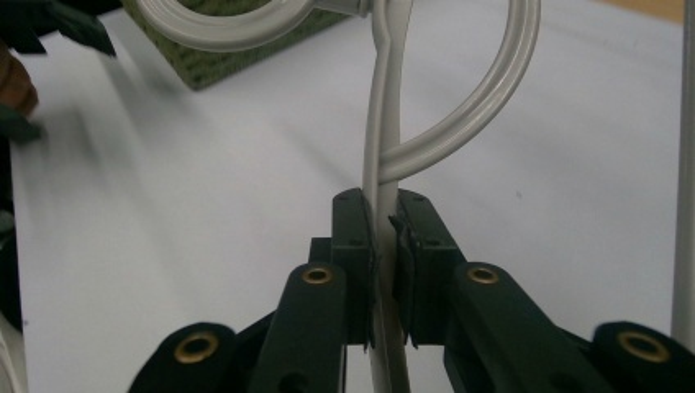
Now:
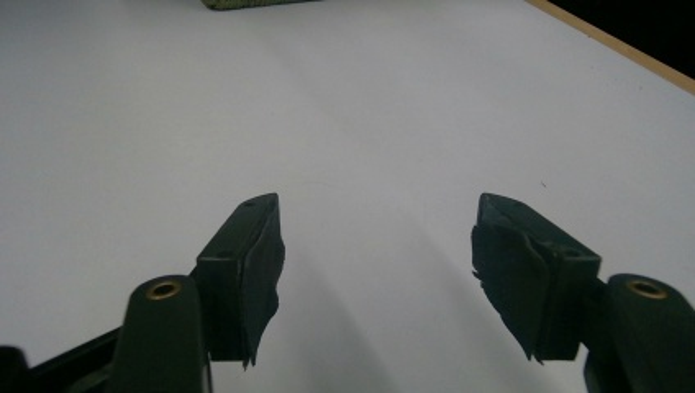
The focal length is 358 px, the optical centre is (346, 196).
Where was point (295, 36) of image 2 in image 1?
[269, 95]
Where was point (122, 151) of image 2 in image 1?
[136, 255]
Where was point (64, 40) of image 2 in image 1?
[84, 160]
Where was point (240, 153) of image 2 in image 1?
[228, 233]
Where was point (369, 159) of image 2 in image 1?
hidden
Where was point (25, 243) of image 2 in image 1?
[77, 355]
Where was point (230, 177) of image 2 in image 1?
[222, 260]
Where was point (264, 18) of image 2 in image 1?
[240, 84]
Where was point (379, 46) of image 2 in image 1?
[347, 81]
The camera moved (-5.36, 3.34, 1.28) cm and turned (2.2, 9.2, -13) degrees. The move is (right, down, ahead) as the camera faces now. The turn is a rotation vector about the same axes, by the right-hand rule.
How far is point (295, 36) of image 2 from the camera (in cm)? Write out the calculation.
In image 1: (269, 95)
Lens distortion: small
Corrected for the turn = (269, 95) rotated by (-2.2, -9.2, 13) degrees = (232, 84)
Shift in x = 232 - 295 = -63 px
Pixels from centre = 232 - 346 = -114 px
Depth = (focal length * move right - pixels from centre * move ahead) / shift = (358 * (-5.36) - (-114) * 1.28) / (-63) = (-1918.88 - (-145.92)) / (-63) = -1772.96 / (-63) = 28.1 cm
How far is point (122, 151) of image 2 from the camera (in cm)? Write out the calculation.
In image 1: (136, 255)
Lens distortion: small
Corrected for the turn = (136, 255) rotated by (-2.2, -9.2, 13) degrees = (38, 215)
Shift in x = 38 - 122 = -84 px
Pixels from centre = 38 - 346 = -308 px
Depth = (focal length * move right - pixels from centre * move ahead) / shift = (358 * (-5.36) - (-308) * 1.28) / (-84) = (-1918.88 - (-394.24)) / (-84) = -1524.64 / (-84) = 18.2 cm
